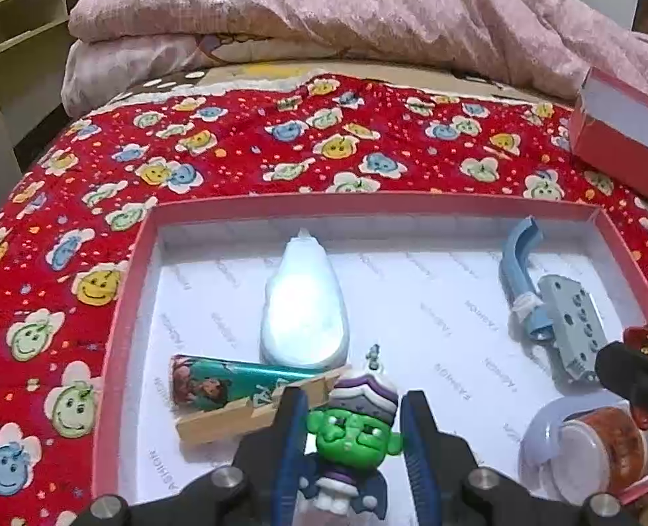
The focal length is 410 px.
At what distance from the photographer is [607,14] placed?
1.692 metres

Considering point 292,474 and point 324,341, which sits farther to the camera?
point 324,341

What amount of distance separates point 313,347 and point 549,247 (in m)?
0.174

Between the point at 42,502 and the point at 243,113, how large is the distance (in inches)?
14.98

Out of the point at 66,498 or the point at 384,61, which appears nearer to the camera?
the point at 66,498

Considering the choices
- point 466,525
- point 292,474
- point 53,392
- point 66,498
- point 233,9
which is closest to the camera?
point 466,525

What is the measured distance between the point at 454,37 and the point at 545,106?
0.662 ft

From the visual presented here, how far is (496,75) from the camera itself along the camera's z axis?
609 mm

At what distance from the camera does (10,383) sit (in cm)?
16.3

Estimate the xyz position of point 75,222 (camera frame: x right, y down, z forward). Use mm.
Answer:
(-188, -34, 266)

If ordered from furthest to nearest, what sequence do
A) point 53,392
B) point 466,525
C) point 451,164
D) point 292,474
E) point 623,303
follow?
point 451,164 → point 623,303 → point 53,392 → point 292,474 → point 466,525

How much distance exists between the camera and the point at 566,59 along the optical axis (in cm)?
54.7

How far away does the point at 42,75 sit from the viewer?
1326mm

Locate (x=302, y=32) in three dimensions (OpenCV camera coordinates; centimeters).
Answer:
(-3.8, -36.2, 56.3)

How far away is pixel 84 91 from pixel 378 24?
1.678 feet

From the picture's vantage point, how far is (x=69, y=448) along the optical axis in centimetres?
14.6

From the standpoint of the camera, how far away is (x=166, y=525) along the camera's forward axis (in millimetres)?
64

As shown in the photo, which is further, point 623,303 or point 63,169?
point 63,169

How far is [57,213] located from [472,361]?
12.41 inches

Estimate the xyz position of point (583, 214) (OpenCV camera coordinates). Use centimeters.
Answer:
(17.1, -3.6, 22.9)

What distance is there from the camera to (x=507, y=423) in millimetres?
165

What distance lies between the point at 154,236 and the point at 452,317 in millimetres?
166

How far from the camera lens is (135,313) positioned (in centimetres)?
17.8
